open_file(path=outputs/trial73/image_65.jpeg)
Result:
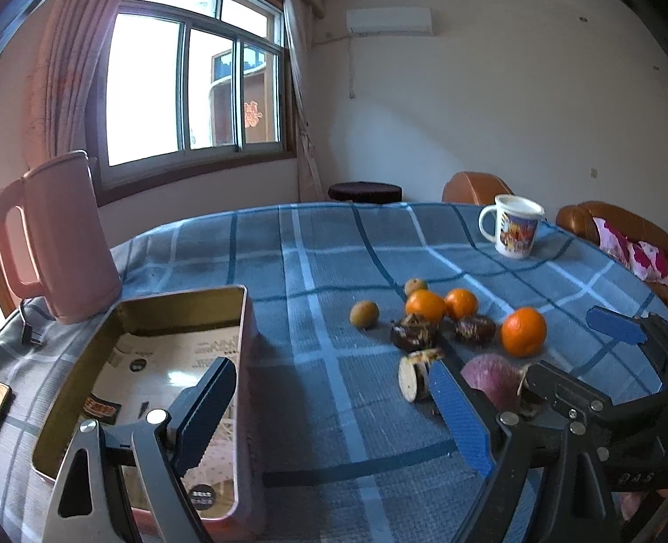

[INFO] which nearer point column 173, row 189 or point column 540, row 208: Point column 540, row 208
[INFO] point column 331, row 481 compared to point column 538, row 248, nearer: Point column 331, row 481
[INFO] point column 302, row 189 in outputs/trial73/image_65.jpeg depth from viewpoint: 97.9 in
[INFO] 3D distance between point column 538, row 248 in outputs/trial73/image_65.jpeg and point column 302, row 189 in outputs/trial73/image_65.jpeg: 90.6 in
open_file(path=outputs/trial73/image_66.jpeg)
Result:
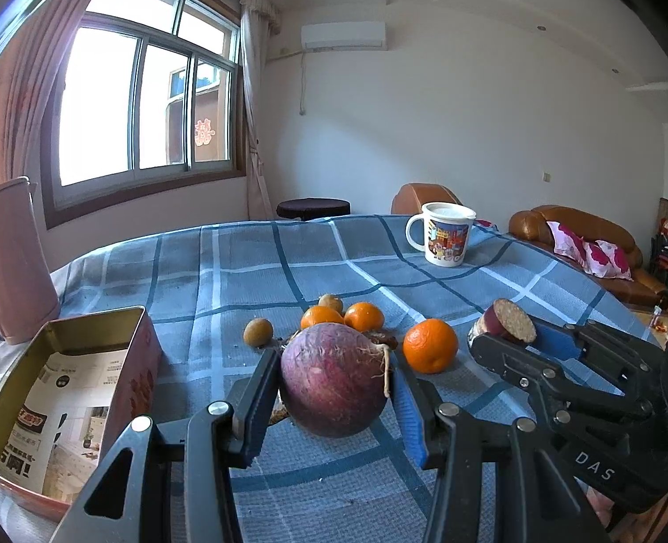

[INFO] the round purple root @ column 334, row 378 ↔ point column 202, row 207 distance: 77.6 in
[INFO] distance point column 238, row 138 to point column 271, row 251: 86.5 in
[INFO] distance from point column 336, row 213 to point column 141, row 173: 58.1 in
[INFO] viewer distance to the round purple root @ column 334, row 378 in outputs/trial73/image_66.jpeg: 3.6 in
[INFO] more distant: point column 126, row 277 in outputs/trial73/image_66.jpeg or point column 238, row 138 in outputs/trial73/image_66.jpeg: Point column 238, row 138 in outputs/trial73/image_66.jpeg
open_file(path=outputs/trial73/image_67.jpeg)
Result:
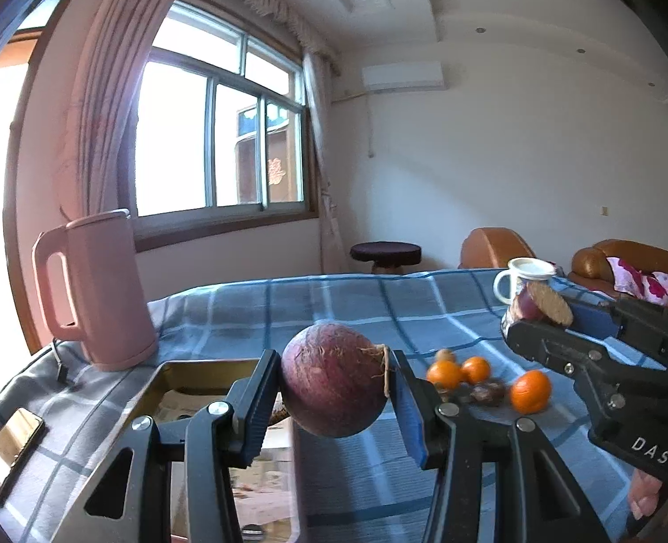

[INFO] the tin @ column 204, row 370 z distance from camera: 10.2 in
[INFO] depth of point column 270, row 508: 5.3 in
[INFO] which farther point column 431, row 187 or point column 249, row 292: Point column 431, row 187
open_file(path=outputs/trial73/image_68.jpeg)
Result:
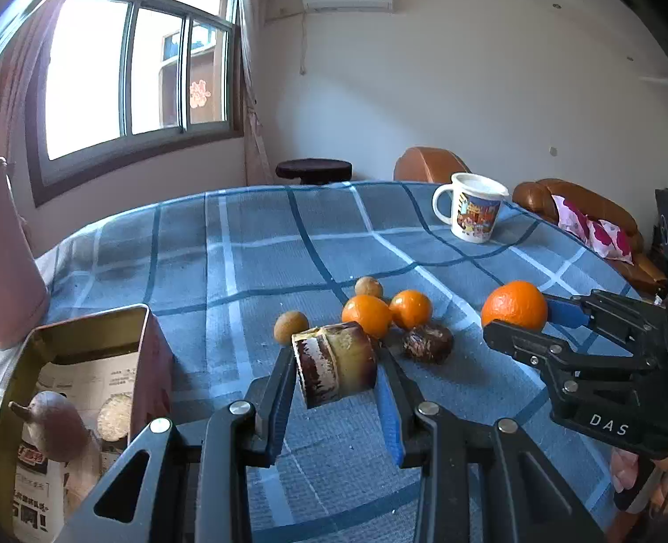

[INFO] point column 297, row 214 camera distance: 15.1 in
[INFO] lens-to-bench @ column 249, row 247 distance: 12.9 in
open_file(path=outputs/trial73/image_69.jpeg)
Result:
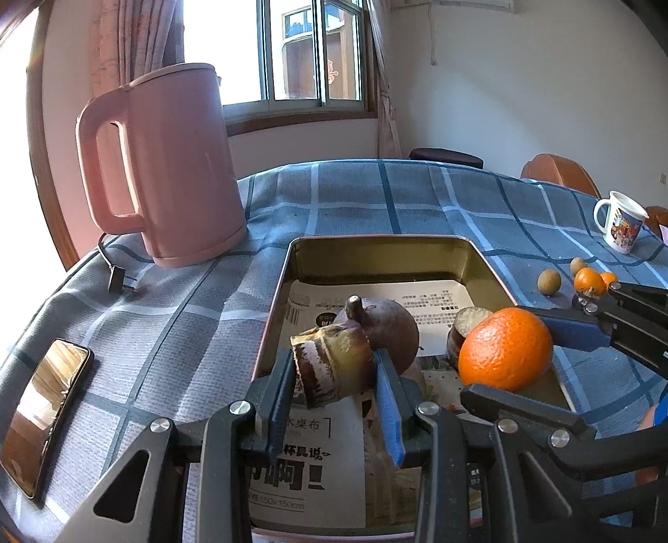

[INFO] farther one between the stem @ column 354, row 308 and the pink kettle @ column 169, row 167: The pink kettle
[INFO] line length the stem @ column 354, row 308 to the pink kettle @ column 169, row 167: 9.6 in
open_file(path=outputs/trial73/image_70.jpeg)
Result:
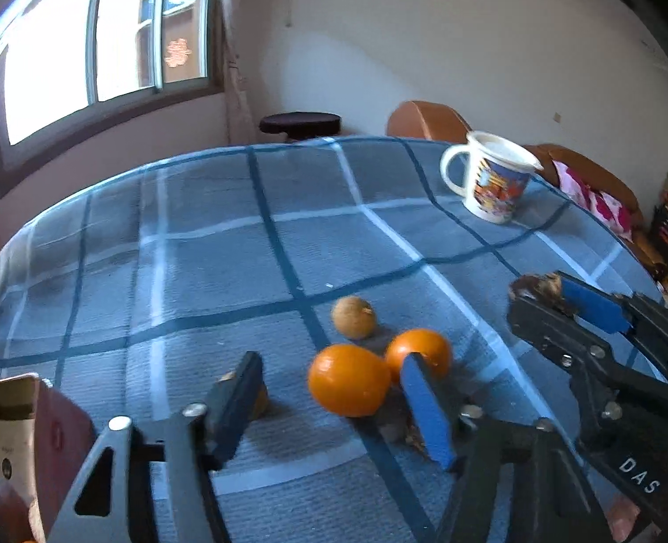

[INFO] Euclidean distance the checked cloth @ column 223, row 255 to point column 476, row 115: 100.6 in
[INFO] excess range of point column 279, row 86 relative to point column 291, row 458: 72.9 in
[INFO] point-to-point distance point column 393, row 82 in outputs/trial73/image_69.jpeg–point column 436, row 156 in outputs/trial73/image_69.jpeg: 39.1 in
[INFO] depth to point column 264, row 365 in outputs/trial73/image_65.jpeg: 8.2 in
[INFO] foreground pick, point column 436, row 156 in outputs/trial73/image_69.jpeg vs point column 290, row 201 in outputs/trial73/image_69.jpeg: Point column 290, row 201 in outputs/trial73/image_69.jpeg
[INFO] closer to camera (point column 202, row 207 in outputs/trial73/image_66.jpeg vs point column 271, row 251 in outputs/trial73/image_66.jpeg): Point column 271, row 251 in outputs/trial73/image_66.jpeg
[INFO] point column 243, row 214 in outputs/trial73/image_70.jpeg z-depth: 9.7 in
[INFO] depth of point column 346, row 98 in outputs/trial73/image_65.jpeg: 88.1 in
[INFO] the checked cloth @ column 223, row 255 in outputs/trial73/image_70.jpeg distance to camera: 8.3 in
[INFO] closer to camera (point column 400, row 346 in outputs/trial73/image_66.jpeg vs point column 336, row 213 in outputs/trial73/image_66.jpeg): Point column 400, row 346 in outputs/trial73/image_66.jpeg
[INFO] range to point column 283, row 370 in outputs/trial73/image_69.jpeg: 3.8 in
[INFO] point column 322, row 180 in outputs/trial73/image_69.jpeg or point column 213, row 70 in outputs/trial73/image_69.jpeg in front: Point column 213, row 70 in outputs/trial73/image_69.jpeg
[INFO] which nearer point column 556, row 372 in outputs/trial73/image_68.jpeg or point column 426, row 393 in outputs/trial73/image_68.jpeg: Point column 556, row 372 in outputs/trial73/image_68.jpeg
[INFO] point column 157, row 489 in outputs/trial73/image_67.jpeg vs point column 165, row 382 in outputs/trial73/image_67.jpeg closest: Point column 157, row 489 in outputs/trial73/image_67.jpeg
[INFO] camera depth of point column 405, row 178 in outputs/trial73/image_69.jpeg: 15.2 in
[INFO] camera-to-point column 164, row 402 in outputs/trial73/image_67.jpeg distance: 8.9 in
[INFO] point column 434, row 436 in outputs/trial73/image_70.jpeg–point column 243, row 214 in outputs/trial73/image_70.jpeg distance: 9.4 in
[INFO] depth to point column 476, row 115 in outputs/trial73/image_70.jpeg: 73.8 in
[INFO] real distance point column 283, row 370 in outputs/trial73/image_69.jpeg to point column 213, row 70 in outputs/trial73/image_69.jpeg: 12.6 in
